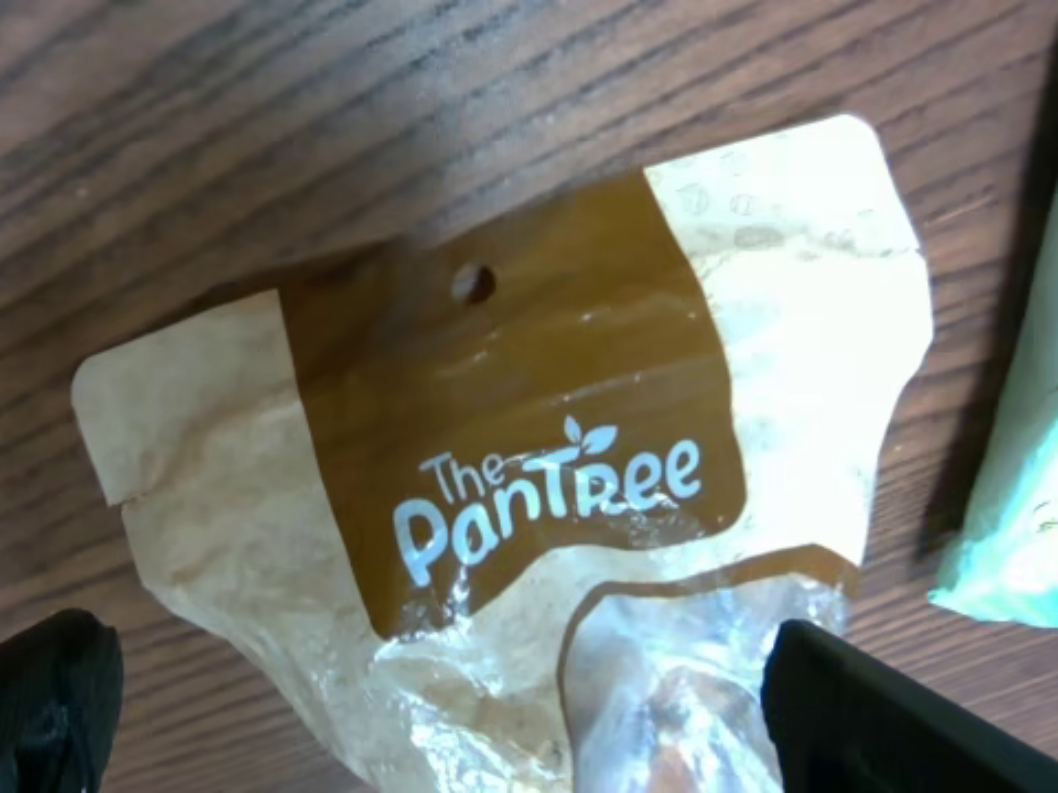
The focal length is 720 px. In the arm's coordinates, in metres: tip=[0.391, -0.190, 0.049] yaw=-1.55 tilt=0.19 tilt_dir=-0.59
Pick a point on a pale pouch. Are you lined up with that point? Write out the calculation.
Pale pouch: pixel (486, 463)
Where the gripper would land: (414, 557)
Gap right in the picture ≈ 0.011 m
Gap up in the picture ≈ 0.016 m
Picture right, in the arm's axes = (cos(yaw), sin(yaw)) = (cos(-1.55), sin(-1.55)) = (0.021, -1.000)
Picture up, in the arm's axes = (-sin(yaw), cos(yaw)) = (1.000, 0.021)
Move = gap right × picture right + gap up × picture up = 0.011 × (0.021, -1.000) + 0.016 × (1.000, 0.021) = (0.016, -0.011) m
Goal = tip + move = (0.391, -0.190) + (0.016, -0.011) = (0.407, -0.201) m
Distance to move = √(0.016² + (-0.011)²) = 0.019 m
Lined up (within 0.02 m)? 0.019 < 0.02, so yes
